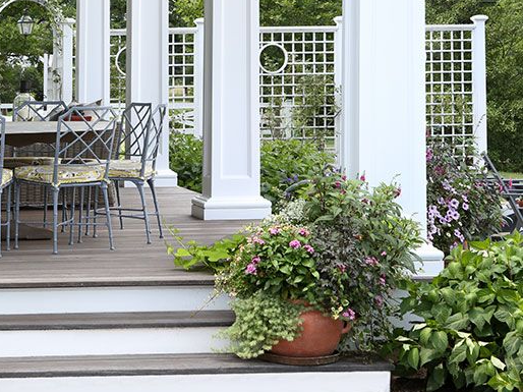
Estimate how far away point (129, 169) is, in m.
8.031
